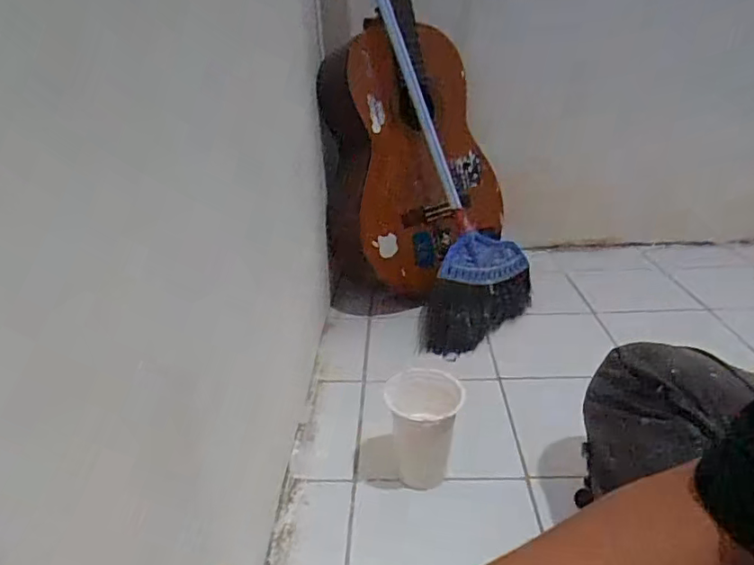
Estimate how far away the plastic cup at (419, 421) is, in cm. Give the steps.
Endpoints: (435, 369), (405, 486)
Actual span ≈ 13.8 cm
Span in pixels = √((435 − 405)² + (486 − 369)²) = 121 px
Focal length ≈ 560 px
Distance from the camera = focal length × actual span / span in pixels = 560 × 13.8 / 121 = 63.9 cm
